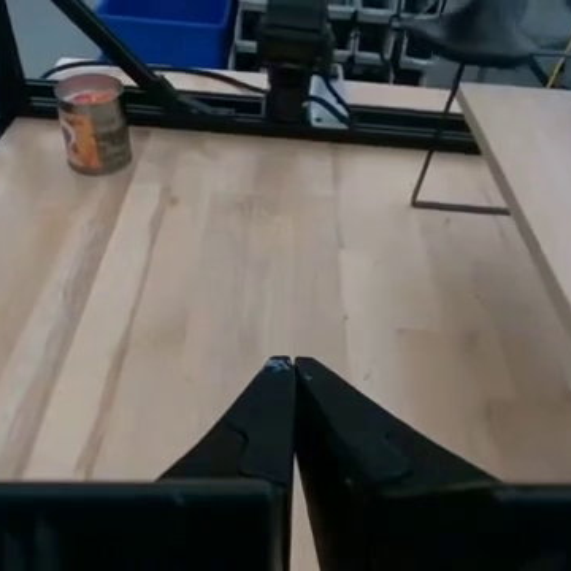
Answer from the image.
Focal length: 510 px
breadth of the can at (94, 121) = 0.070 m
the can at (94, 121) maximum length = 0.113 m
